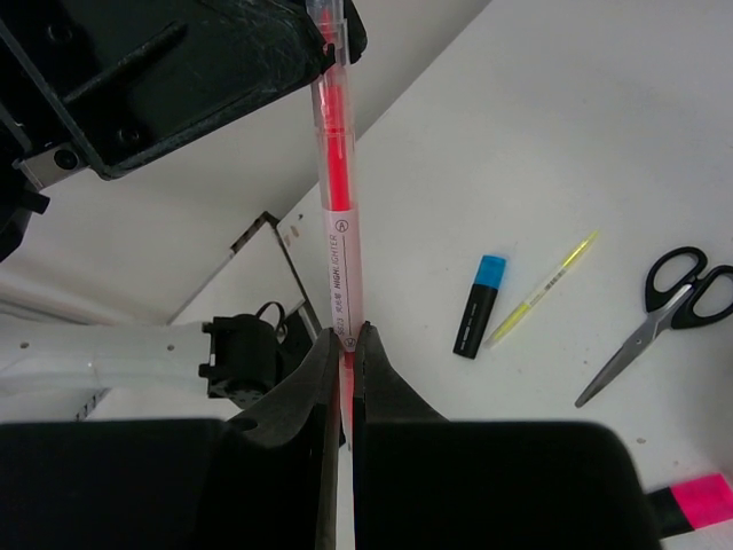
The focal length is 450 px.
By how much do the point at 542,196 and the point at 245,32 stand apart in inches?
16.35

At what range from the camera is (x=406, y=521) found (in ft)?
0.094

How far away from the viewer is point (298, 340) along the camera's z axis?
0.596 meters

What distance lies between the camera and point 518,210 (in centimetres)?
47.2

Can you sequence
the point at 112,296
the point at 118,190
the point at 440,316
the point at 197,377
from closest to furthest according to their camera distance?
1. the point at 197,377
2. the point at 440,316
3. the point at 118,190
4. the point at 112,296

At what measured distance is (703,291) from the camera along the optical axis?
1.125 feet

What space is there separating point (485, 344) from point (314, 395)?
374mm

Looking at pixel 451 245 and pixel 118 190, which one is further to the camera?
pixel 118 190

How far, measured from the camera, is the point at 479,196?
20.02 inches

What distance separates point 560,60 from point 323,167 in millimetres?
508

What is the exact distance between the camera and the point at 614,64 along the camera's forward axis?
46.6cm

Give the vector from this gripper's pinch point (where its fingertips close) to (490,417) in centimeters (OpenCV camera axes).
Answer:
(11.6, 10.7, 26.0)

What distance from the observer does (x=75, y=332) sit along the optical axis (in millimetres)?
413

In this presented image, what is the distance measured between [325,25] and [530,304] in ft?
1.218

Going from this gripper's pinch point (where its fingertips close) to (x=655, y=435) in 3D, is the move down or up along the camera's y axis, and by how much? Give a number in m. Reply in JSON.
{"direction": "down", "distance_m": 0.097}

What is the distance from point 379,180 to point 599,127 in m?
0.276

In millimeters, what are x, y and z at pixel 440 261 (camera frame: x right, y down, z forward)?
(80, -18, 509)

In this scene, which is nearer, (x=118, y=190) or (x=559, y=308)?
(x=559, y=308)

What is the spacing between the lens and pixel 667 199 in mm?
387

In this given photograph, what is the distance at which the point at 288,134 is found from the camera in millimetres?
674

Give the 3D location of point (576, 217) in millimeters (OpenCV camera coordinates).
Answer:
(199, -58, 430)

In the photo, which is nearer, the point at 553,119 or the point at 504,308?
the point at 504,308

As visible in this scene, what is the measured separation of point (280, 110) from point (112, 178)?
0.547 m

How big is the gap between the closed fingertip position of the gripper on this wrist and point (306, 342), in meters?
0.449

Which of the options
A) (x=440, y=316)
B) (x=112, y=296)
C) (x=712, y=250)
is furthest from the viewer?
(x=112, y=296)

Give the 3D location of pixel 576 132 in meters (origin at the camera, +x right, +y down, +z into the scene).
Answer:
(0.215, -0.151, 0.464)

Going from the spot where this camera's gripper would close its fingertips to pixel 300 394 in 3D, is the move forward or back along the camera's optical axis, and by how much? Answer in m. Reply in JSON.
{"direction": "back", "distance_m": 0.061}
